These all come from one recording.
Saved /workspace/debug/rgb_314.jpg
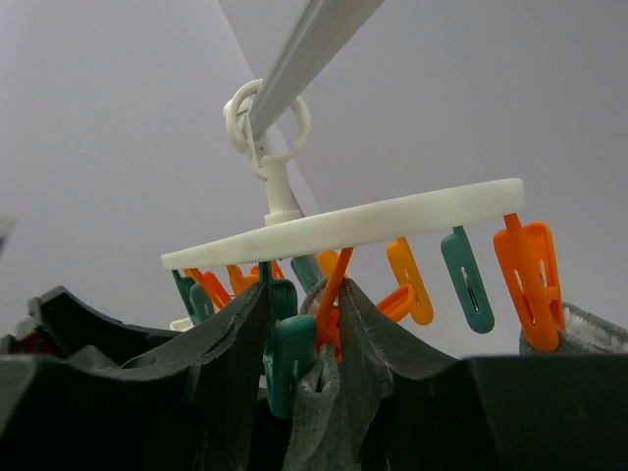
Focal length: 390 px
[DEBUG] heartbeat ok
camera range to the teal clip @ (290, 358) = 0.140 m
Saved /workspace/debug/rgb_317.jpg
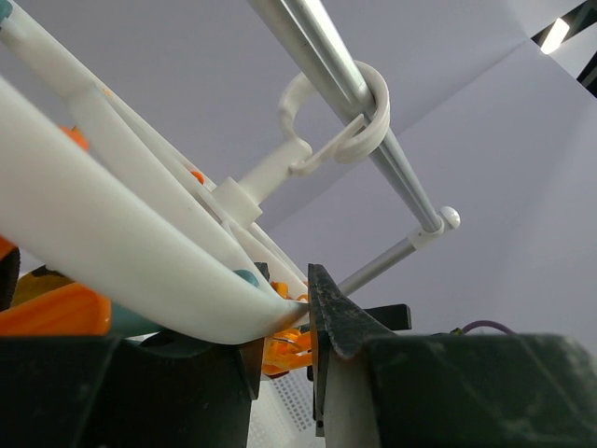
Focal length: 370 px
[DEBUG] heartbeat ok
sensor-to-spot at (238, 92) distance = 0.512 m
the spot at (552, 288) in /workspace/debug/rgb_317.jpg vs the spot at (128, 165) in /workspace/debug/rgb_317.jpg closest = the spot at (128, 165) in /workspace/debug/rgb_317.jpg
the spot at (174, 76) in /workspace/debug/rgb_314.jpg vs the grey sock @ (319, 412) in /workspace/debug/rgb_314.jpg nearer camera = the grey sock @ (319, 412) in /workspace/debug/rgb_314.jpg
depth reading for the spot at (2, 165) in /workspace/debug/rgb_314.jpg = 0.514 m
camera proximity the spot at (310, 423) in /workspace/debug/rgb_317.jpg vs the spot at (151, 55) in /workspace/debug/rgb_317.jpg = the spot at (151, 55) in /workspace/debug/rgb_317.jpg
